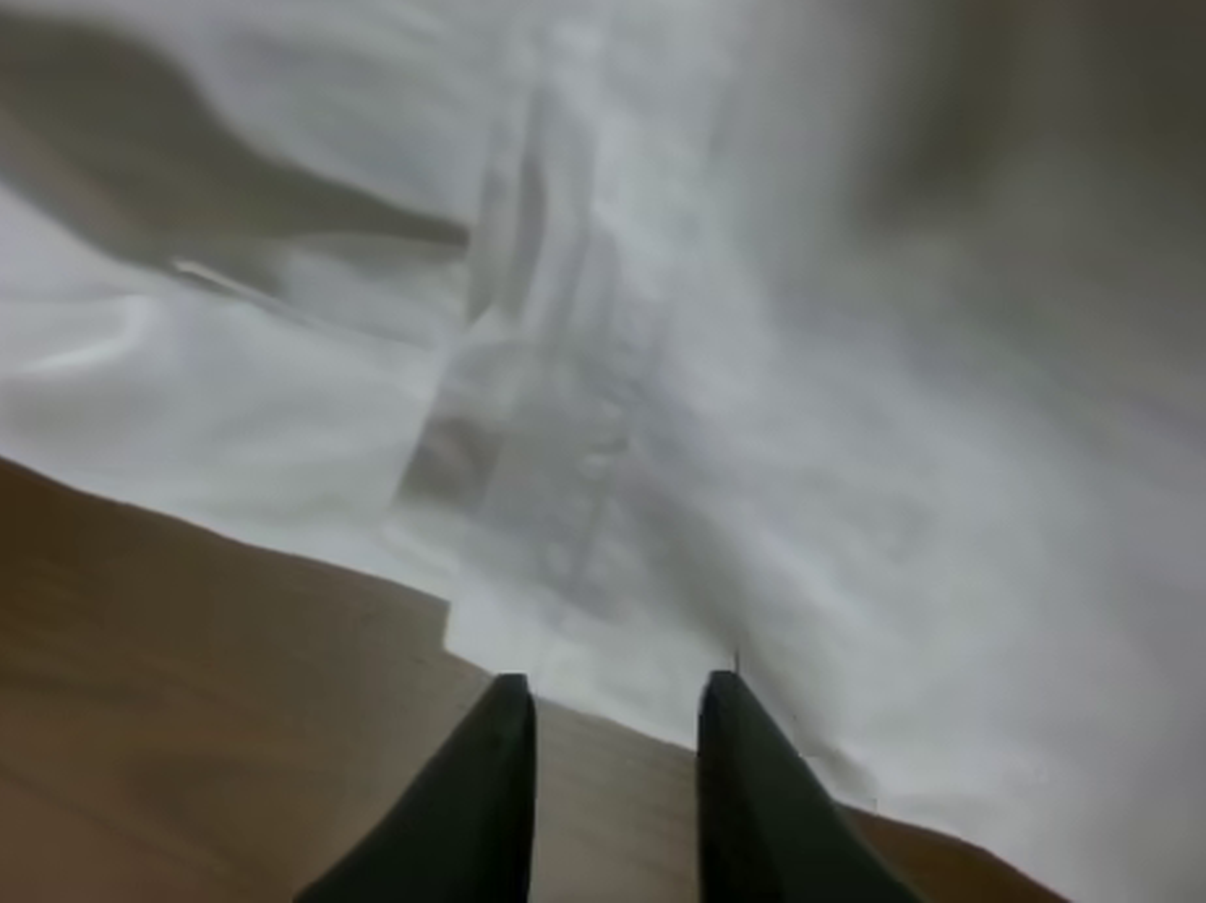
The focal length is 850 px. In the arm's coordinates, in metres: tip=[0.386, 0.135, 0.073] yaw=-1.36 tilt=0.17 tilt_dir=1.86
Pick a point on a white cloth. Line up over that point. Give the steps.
White cloth: pixel (907, 392)
Going straight down, the gripper lands at: (695, 411)
Offset right in the picture ~ 0.041 m
Offset up in the picture ~ 0.007 m
Picture right, in the arm's axes = (cos(yaw), sin(yaw)) = (cos(-1.36), sin(-1.36)) = (0.209, -0.978)
Picture up, in the arm's axes = (-sin(yaw), cos(yaw)) = (0.978, 0.209)
Move = offset right * picture right + offset up * picture up = 0.041 * (0.209, -0.978) + 0.007 * (0.978, 0.209) = (0.015, -0.039) m
Target = tip + move = (0.386, 0.135) + (0.015, -0.039) = (0.401, 0.096) m
Distance to move = sqrt(0.015**2 + (-0.039)**2) = 0.042 m
Lined up before moving (within 0.02 m)? 0.042 >= 0.02, so no
